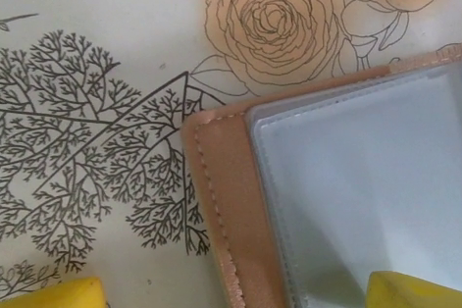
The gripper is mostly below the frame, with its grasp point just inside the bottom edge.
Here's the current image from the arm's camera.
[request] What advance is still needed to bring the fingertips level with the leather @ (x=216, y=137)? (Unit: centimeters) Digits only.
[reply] 2.3
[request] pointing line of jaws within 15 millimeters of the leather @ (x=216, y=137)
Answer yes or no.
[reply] No.
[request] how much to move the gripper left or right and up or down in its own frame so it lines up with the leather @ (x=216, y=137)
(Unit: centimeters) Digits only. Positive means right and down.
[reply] (-0.5, -3.1)
